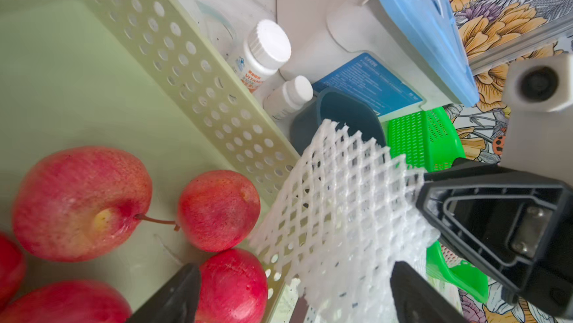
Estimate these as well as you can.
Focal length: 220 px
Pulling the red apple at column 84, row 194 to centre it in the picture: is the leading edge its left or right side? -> Right
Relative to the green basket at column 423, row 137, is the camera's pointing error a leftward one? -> Yes
